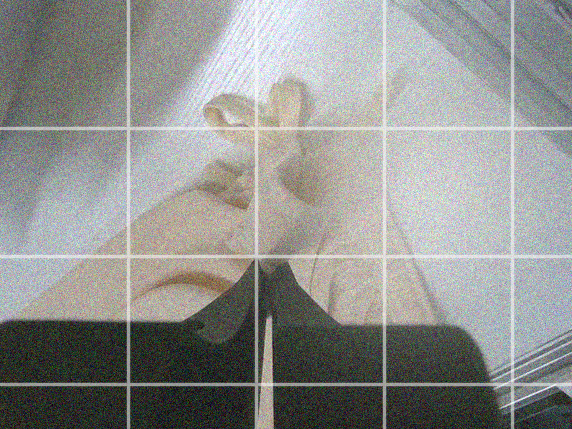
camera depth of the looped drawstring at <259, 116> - 22.8 cm.
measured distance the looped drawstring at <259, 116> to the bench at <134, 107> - 9.2 cm.
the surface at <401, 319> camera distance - 27.5 cm.
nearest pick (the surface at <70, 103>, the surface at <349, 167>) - The surface at <349, 167>.
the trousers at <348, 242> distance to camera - 25.2 cm.
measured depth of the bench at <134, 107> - 24.5 cm.
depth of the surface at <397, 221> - 25.0 cm.
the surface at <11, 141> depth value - 28.1 cm.
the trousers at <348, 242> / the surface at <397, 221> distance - 3.8 cm.
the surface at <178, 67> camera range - 22.5 cm.
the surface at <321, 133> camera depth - 22.9 cm.
